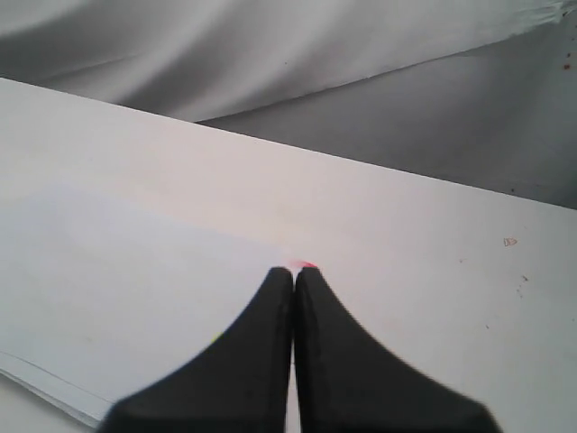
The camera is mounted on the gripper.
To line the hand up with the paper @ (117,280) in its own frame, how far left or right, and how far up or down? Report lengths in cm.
left 16.5, down 15.4

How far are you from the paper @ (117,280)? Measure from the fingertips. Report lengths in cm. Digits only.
36.4

